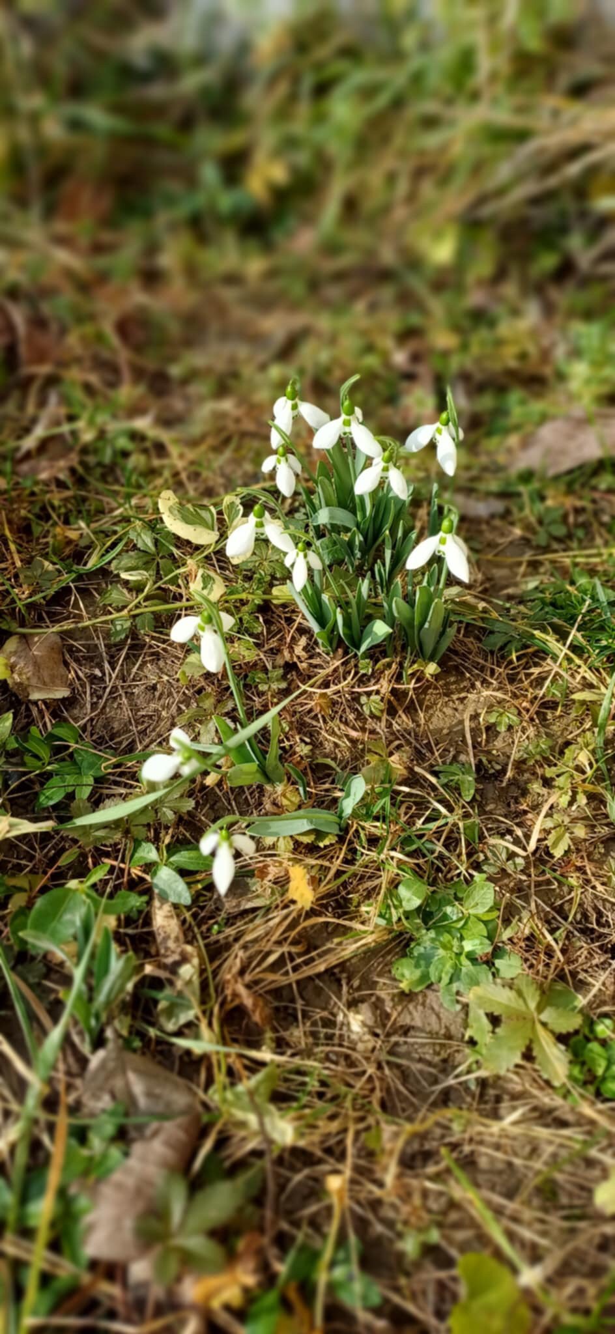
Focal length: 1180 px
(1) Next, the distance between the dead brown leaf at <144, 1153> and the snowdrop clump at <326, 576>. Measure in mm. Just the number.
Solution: 237
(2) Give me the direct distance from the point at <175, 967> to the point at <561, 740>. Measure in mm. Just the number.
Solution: 194
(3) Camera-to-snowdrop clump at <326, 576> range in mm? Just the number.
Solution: 503
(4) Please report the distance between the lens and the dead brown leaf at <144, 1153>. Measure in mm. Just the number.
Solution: 401
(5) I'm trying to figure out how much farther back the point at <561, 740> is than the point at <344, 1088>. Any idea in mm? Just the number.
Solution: 89
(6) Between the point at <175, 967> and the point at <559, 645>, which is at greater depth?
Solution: point at <559, 645>
